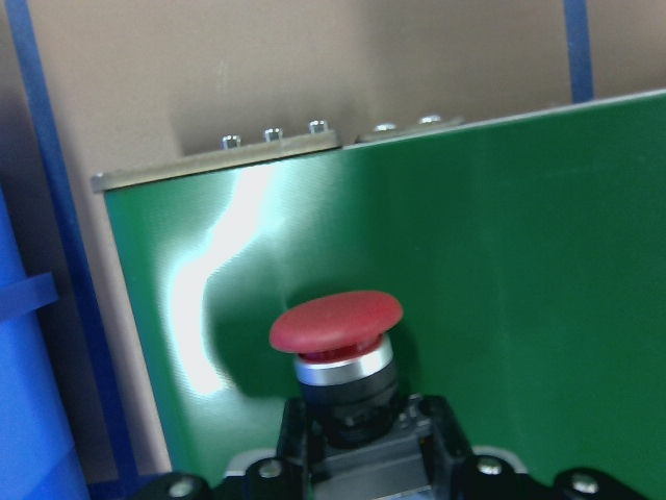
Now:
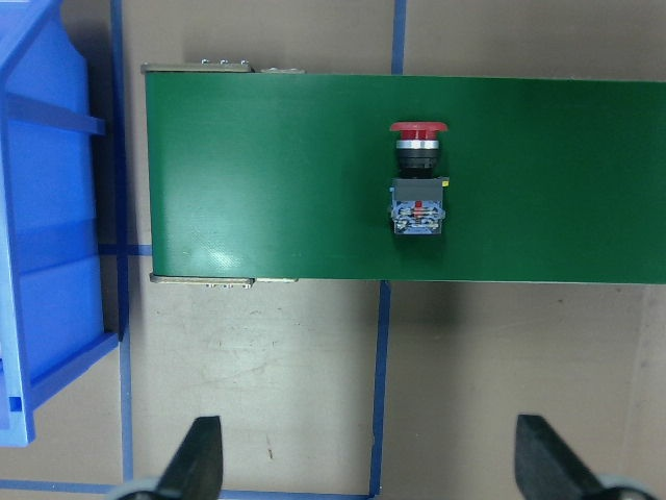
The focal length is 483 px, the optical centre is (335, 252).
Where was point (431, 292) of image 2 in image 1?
out of view
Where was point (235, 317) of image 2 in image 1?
out of view
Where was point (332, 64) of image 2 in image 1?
[454, 83]
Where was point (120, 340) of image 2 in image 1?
out of view
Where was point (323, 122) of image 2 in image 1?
[517, 221]
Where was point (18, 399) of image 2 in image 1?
out of view
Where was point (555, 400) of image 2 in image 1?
out of view
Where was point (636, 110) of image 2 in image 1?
out of view
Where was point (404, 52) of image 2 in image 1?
[586, 35]
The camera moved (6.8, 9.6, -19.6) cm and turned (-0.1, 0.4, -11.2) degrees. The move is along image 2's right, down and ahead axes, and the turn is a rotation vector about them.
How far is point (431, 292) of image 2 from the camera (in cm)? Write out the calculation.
Same point in image 1: out of view, so can't triangulate
Depth by eye ~ 44.0 cm
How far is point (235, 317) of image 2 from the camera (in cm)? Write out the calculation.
Same point in image 1: out of view, so can't triangulate
Depth by eye ~ 44.4 cm
